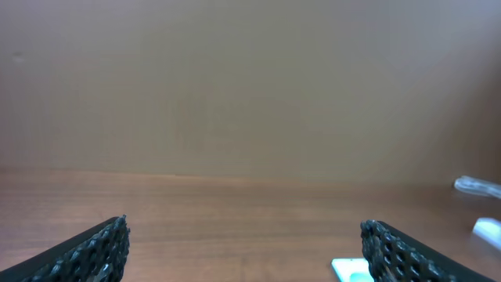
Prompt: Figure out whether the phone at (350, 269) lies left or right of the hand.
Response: Relative to the gripper, the phone at (350, 269) is on the right.

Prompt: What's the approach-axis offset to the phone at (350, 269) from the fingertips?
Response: Looking down the gripper's axis, the fingertips are behind the phone at (350, 269) by 7.7 inches.

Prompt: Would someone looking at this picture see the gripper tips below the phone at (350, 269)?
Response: No.

